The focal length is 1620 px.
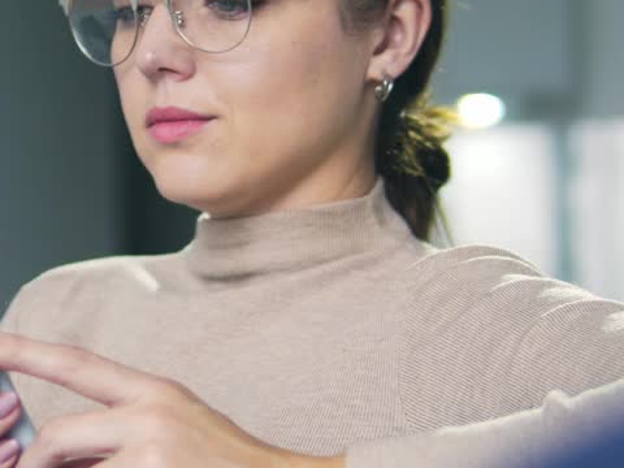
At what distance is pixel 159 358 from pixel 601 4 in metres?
3.39

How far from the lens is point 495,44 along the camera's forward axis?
13.4 ft

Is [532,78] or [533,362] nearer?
[533,362]

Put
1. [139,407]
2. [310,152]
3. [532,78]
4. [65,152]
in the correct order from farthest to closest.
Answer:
[65,152] → [532,78] → [310,152] → [139,407]

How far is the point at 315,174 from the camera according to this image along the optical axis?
1.35 metres

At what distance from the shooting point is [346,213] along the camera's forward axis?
134 centimetres

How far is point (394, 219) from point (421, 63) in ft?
0.48

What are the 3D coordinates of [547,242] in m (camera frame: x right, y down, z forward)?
(0.61, 0.02, 4.38)

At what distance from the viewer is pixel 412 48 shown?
1397 mm

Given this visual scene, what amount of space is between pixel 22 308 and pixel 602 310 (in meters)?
0.54

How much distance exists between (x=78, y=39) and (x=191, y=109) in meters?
0.18

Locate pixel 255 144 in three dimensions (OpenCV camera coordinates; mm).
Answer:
(-44, -70, 1275)

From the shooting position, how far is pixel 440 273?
1220mm

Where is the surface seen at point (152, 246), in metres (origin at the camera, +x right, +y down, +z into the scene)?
(-0.87, 0.07, 8.91)

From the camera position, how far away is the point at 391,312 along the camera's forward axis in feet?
3.97

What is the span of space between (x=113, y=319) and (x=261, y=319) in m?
0.14

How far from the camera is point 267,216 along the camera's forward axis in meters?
1.33

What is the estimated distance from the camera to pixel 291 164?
1310 mm

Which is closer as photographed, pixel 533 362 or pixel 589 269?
pixel 533 362

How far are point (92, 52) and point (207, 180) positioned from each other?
0.17 metres

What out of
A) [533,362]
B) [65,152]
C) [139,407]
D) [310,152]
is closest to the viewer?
[139,407]

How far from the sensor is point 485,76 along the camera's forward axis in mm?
4078

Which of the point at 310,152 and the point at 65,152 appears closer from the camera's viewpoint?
the point at 310,152
